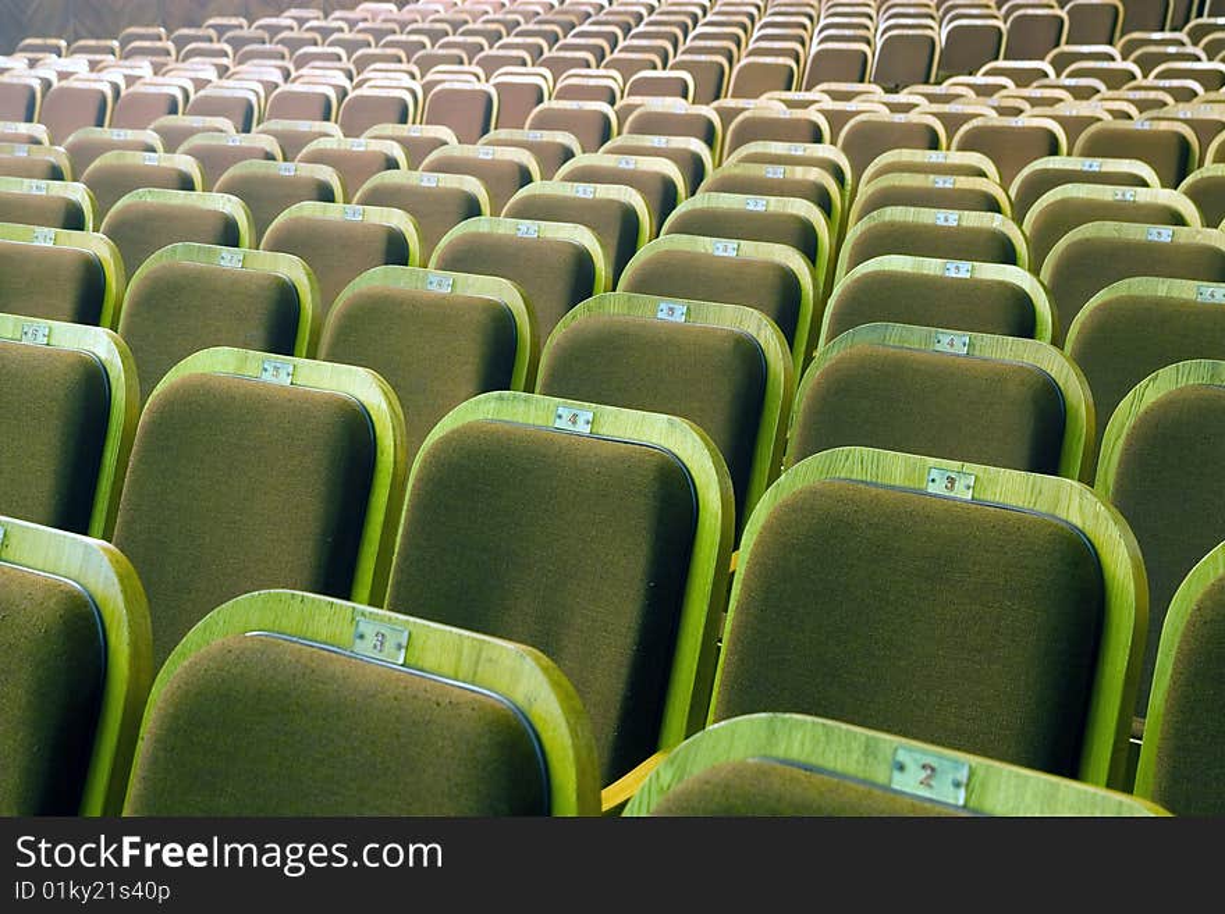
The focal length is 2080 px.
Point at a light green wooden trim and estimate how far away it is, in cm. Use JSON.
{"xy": [879, 767], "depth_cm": 176.2}
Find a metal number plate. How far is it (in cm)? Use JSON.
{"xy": [930, 775], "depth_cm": 174.2}
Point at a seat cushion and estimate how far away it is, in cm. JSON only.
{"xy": [322, 744], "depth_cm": 198.1}
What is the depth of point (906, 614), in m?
2.392
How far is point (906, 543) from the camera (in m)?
2.393
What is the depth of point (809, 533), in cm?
245.1
